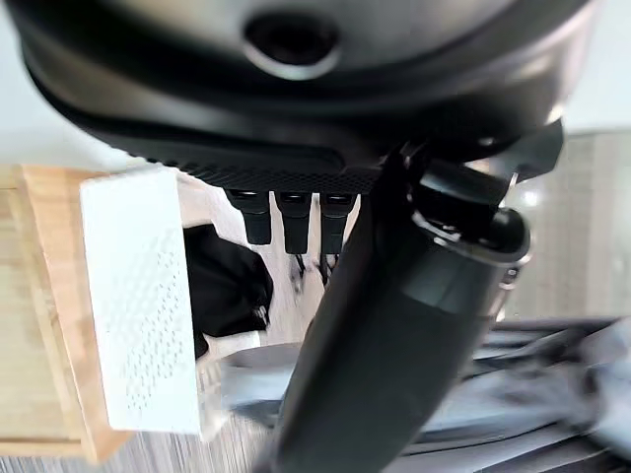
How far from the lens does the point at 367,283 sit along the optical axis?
6.7 centimetres

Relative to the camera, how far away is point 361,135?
0.063 metres

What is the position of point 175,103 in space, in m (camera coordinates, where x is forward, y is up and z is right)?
(0.056, 0.027, -0.029)

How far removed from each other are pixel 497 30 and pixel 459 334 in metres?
0.054

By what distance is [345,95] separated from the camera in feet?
0.180

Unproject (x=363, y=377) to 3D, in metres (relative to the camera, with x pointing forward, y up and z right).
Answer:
(0.079, -0.034, 0.009)

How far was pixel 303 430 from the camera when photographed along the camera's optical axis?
8.1 centimetres

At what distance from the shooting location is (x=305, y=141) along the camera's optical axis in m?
0.065

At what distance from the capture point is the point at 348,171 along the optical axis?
0.078 metres

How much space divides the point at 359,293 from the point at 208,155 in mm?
48

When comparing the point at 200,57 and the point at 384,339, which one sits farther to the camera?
the point at 384,339

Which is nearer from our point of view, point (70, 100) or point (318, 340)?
point (70, 100)

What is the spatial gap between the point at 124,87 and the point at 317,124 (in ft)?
0.114

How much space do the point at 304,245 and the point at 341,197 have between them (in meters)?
0.041

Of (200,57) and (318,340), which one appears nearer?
(200,57)

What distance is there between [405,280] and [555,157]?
4.2 centimetres

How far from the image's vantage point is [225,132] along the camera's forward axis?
63mm

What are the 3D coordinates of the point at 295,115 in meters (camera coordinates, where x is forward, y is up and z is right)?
(0.059, 0.026, -0.007)

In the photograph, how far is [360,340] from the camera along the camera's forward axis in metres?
0.074

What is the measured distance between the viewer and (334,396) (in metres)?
0.080
